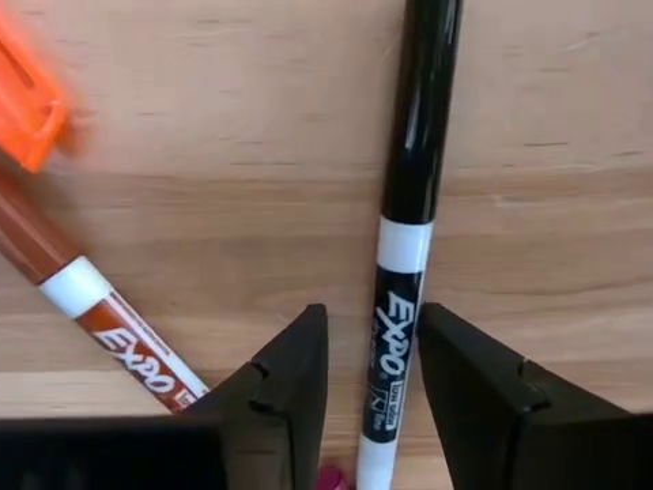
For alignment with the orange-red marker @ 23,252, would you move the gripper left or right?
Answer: left
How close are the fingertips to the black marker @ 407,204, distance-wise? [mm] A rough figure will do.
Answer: 34
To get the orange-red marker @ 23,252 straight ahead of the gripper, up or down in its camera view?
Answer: up
